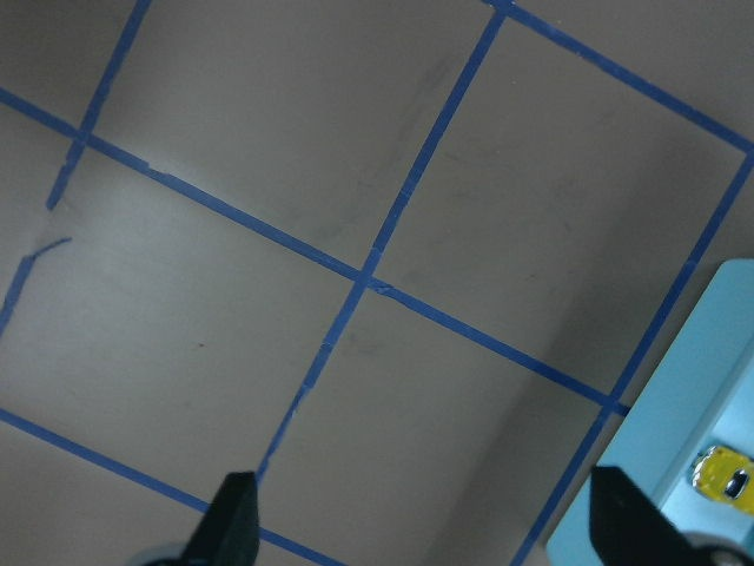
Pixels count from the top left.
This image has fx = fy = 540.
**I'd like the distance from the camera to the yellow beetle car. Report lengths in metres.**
0.450 metres

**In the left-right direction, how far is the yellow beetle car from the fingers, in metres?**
right: 0.271 metres

